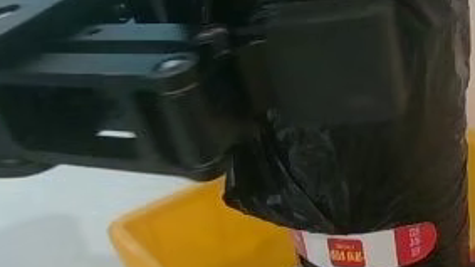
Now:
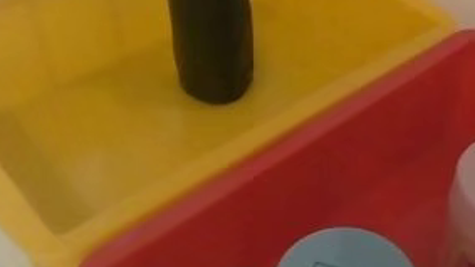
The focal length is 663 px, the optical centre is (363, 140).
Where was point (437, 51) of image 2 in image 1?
out of view
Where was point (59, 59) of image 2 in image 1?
[233, 234]
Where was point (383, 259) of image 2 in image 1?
out of view
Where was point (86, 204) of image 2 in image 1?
out of view
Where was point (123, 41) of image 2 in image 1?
hidden
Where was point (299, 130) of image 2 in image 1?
out of view
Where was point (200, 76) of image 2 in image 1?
hidden
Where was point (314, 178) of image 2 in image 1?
out of view
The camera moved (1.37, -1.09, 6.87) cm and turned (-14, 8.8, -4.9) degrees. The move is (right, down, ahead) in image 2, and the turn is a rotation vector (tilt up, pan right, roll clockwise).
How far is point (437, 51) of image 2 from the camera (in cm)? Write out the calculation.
In image 1: out of view, so can't triangulate
Depth by eye ≈ 35.5 cm
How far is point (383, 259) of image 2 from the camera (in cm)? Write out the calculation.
In image 1: out of view, so can't triangulate
Depth by eye ≈ 23.1 cm
